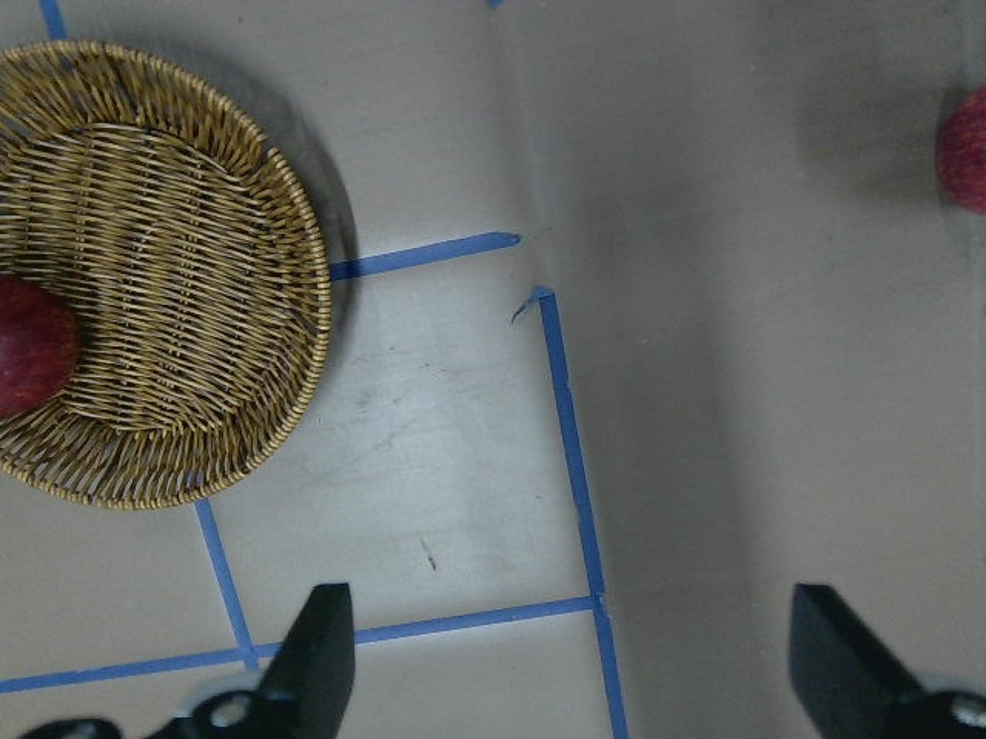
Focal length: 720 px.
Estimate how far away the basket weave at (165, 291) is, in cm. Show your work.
Actual size ≈ 24.0 cm
Opposite edges: (165, 62), (165, 505)
Size in the image = 505 − 62 = 443 px
Distance = focal length × actual size ÷ size in the image = 720 × 24.0 ÷ 443 = 39.0 cm
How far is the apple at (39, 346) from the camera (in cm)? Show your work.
Actual size ≈ 6.4 cm
Opposite edges: (39, 287), (39, 404)
Size in the image = 404 − 287 = 117 px
Distance = focal length × actual size ÷ size in the image = 720 × 6.4 ÷ 117 = 39.4 cm
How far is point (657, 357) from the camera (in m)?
0.42
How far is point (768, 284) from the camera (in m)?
0.40
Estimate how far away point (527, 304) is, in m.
0.41
